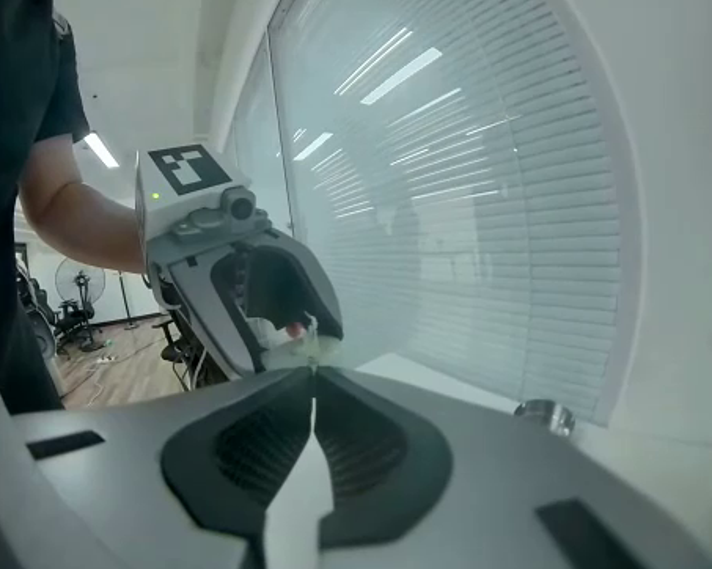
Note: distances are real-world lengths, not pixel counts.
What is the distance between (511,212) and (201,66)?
3.867 m

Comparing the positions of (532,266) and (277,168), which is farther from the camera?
(277,168)

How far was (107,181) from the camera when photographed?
287.0 centimetres

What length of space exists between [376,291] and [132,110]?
4.602 metres

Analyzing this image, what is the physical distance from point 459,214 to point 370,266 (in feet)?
1.014

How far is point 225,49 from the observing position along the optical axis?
5.335 ft

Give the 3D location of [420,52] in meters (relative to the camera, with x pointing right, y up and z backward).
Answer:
(0.168, 0.498, -0.382)

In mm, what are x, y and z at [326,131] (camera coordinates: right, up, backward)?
(-87, 519, -702)

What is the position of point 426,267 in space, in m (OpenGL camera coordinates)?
(0.165, 0.036, -0.555)

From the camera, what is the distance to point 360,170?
0.635m

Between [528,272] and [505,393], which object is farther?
[505,393]

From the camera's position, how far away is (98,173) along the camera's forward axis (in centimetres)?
264.1

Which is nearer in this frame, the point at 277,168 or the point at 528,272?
the point at 528,272

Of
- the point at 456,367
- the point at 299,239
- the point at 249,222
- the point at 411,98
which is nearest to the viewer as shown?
the point at 249,222

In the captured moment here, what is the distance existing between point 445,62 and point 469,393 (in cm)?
67.8

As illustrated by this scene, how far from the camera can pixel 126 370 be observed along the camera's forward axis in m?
1.832

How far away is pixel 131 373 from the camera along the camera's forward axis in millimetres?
1790

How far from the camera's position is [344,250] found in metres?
0.783

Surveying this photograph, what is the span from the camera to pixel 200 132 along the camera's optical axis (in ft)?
11.445

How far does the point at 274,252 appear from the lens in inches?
6.68

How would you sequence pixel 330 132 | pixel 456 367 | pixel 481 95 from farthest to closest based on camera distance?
1. pixel 330 132
2. pixel 456 367
3. pixel 481 95

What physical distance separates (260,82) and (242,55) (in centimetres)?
63.1

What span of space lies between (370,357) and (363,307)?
17.8 cm
